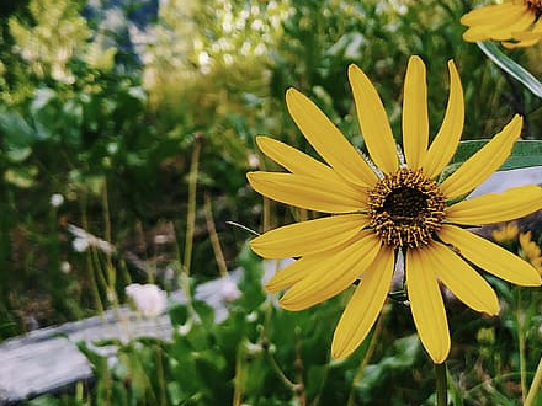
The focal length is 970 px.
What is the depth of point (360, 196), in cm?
25.7
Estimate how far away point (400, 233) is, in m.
0.254
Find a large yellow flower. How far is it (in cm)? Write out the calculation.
Position in the image: (392, 213)
Endpoints: (248, 176), (541, 276)
Span in pixels = sqrt((541 - 248)^2 + (276 - 176)^2) = 310 px
Real span: about 7.9 cm
Depth = focal length * real span / span in pixels = 970 * 7.9 / 310 = 24.7 cm
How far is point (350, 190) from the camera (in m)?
0.257
